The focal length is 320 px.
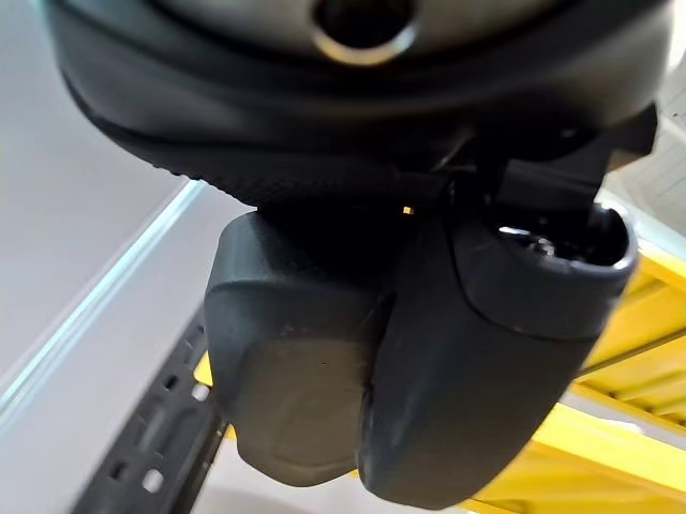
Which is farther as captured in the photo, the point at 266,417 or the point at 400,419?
the point at 266,417

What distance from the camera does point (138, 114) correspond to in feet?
0.20

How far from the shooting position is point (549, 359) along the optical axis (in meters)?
0.07

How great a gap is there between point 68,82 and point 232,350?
74mm

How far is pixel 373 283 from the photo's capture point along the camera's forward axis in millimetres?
90

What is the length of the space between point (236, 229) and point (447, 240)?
2.51 inches

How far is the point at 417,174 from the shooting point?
0.07m

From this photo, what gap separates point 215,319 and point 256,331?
0.01 metres

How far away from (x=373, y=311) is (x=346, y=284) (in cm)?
1.1

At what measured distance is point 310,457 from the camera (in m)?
0.13

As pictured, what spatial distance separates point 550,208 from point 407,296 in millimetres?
36

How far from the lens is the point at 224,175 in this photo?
7.1 centimetres

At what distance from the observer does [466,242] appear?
0.215ft

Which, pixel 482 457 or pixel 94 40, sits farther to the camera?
pixel 482 457

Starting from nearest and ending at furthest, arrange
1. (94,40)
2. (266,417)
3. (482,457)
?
1. (94,40)
2. (482,457)
3. (266,417)

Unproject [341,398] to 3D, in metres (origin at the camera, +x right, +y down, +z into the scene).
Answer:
(-0.006, 0.043, 0.108)

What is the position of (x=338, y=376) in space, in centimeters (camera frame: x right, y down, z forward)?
(-0.6, 3.4, 10.3)

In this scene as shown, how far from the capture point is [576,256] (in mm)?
62

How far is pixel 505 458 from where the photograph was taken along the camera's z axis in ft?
0.27

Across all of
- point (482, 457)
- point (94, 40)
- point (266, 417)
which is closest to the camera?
point (94, 40)

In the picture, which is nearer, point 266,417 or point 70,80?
point 70,80

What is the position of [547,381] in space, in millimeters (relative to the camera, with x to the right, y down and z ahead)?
(39, 23, 68)

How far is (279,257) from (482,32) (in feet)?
0.23
